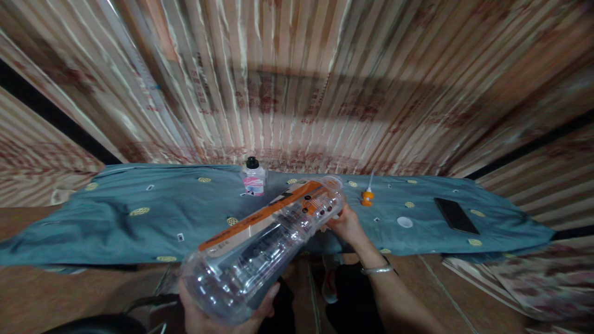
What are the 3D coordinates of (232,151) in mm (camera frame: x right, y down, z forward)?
(-442, -192, 1104)

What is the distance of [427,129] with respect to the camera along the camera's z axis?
3.246 feet

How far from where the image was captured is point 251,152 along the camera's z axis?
44.17 inches

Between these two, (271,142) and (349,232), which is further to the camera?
(271,142)

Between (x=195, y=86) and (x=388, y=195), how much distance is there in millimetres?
1074

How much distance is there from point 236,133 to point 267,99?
1.179ft

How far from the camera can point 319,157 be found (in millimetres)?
1154

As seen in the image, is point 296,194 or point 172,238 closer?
point 296,194

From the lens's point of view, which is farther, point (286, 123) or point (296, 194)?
point (286, 123)

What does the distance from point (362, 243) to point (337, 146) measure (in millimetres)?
924

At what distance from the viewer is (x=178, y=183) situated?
496 millimetres

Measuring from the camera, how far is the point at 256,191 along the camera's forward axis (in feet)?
1.49

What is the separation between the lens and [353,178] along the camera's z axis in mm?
635

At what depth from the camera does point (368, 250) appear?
0.28m

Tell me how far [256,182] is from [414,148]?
1.24m

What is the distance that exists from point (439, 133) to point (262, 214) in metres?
1.37

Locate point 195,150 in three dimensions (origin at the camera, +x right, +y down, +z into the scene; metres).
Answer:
(-0.686, -0.194, 1.054)

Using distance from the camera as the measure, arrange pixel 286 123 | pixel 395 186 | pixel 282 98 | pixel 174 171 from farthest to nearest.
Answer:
pixel 286 123 → pixel 282 98 → pixel 395 186 → pixel 174 171

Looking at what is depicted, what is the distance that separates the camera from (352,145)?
1046mm

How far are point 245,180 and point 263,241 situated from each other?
0.29 m

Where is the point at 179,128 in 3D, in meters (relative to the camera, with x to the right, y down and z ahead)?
(-0.658, -0.331, 0.870)

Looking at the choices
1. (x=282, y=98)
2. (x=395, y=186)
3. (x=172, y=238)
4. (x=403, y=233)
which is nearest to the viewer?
(x=172, y=238)

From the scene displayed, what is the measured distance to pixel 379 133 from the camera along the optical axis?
0.98 m
